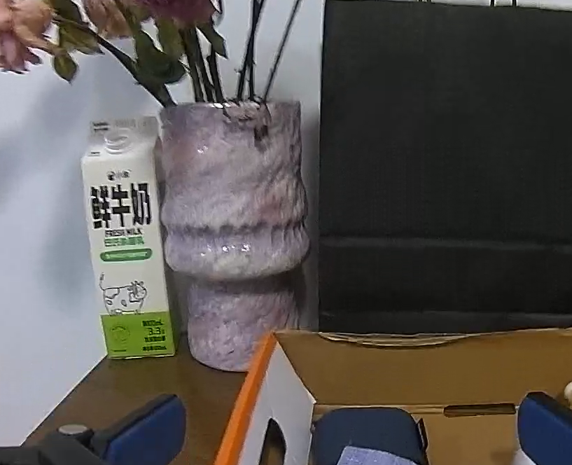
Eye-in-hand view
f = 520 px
1. Compare the point at 386,176 with the dark blue case at 365,427: which one is closer to the camera?
Pretty sure it's the dark blue case at 365,427.
2. Compare the milk carton at 127,241 with the black paper bag at 470,164: which one is closer to the camera?
Pretty sure it's the black paper bag.
3. Compare the point at 199,146 with the point at 286,12: which one is closer to the camera?
Pretty sure it's the point at 199,146.
4. Compare the point at 19,63 with the point at 286,175: which one is closer to the camera?
Pretty sure it's the point at 19,63.
5. Could you estimate how far the point at 559,311 is from the camera? Measure in metres.
Roughly 0.401 metres from the viewpoint.
6. Based on this photo, what's the distance between the dark blue case at 365,427 and the milk carton at 127,241? Measure in metres.
Around 0.280 metres, point to point.
7. Could you work out the distance between the black paper bag at 470,164 and the point at 275,161? Measure in metres.
Around 0.157 metres.
8. More than 0.99 metres between the camera and the point at 275,161? Reply YES or NO.
NO
